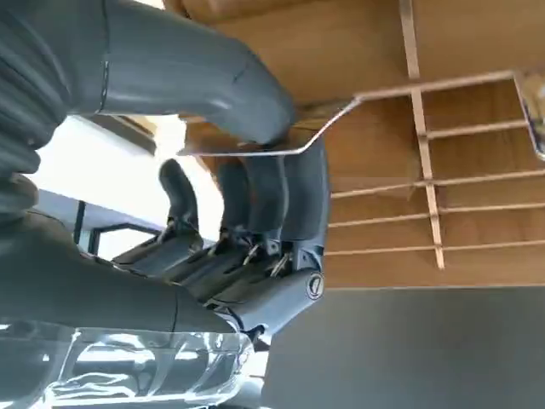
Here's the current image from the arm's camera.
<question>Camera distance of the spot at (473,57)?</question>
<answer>120 millimetres</answer>
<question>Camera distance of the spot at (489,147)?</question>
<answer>155 millimetres</answer>
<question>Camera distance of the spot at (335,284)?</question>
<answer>237 millimetres</answer>
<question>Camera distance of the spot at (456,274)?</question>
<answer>202 millimetres</answer>
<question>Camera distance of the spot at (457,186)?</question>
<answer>172 millimetres</answer>
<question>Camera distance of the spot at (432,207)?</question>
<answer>170 millimetres</answer>
